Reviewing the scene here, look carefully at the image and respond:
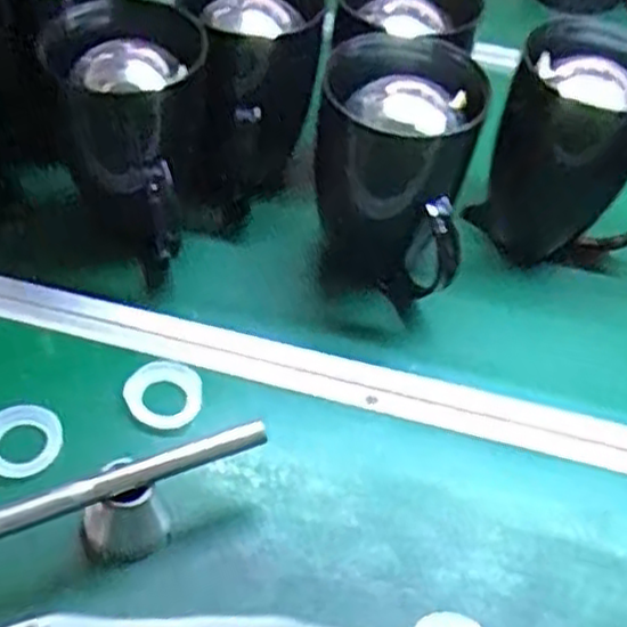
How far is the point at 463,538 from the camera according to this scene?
0.61 meters

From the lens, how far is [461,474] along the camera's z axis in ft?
2.13

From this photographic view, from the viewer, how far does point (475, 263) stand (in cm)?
80.1

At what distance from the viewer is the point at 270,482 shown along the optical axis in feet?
2.04

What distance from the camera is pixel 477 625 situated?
1.838 feet

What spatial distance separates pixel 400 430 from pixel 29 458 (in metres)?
0.29

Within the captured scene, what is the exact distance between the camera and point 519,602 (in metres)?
0.58

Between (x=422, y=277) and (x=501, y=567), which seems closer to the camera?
(x=501, y=567)

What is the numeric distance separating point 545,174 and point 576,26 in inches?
4.85

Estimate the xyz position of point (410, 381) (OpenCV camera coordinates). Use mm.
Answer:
(81, 57, 708)

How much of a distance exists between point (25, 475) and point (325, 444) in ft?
0.75

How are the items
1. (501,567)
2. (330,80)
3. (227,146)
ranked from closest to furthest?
(501,567)
(330,80)
(227,146)

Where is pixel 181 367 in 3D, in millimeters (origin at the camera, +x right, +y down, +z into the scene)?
(-107, 44, 675)

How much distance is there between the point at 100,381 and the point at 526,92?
0.42 meters

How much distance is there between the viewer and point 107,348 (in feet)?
2.30

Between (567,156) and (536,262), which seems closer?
(567,156)

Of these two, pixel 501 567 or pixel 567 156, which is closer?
pixel 501 567

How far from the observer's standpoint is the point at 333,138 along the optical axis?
2.327 feet

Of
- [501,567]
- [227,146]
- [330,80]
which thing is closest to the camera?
[501,567]

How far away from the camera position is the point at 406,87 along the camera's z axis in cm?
69.0

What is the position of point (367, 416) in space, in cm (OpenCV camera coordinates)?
(4.3, 8.3, 67.4)

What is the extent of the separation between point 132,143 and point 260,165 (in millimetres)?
137

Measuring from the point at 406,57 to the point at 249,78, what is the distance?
14.2 cm
